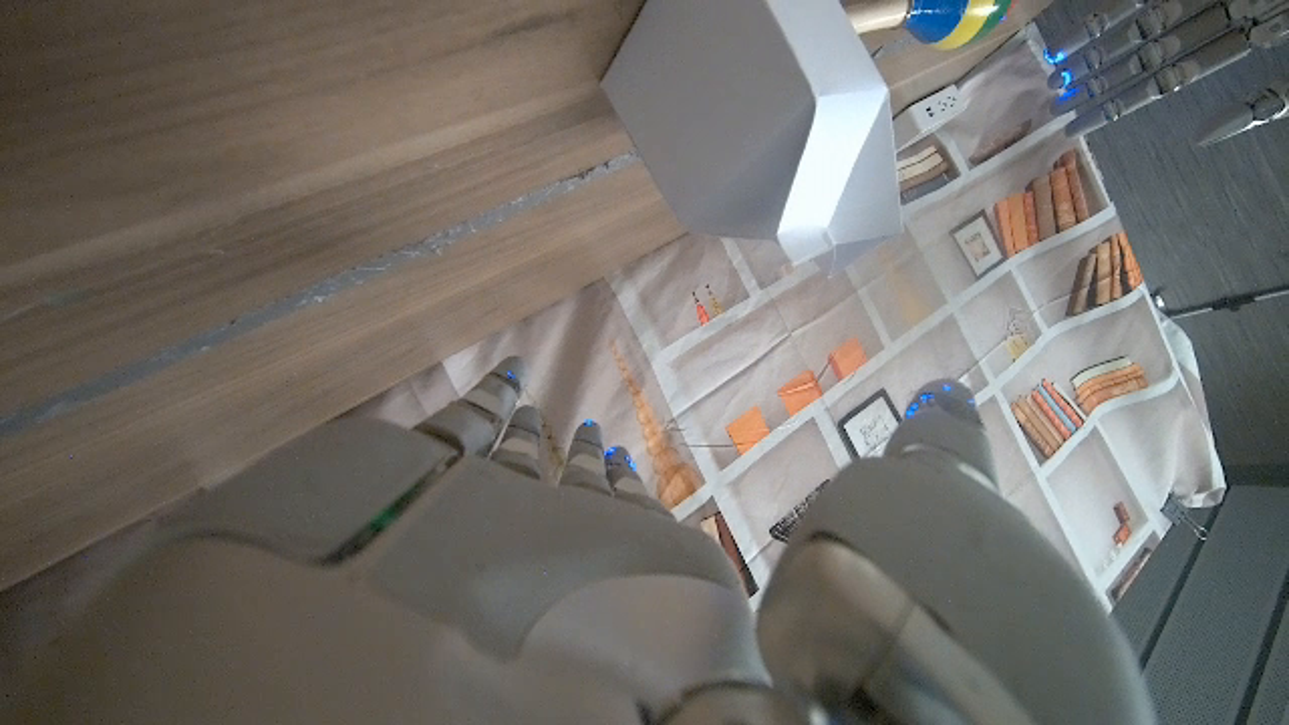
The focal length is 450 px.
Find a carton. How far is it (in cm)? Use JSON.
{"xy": [756, 117], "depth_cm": 16.8}
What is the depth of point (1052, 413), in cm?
74.7
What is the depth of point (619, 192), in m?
0.34
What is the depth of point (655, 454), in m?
0.53
